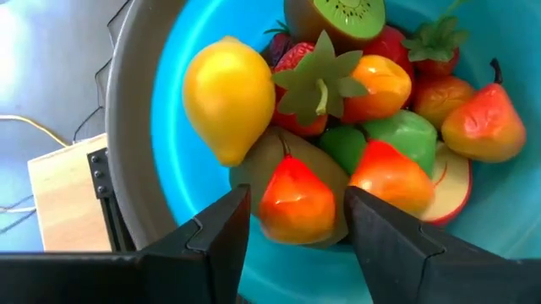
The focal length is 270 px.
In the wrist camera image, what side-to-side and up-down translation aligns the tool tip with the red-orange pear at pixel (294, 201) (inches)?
left: 0.1 inches, up: 0.2 inches

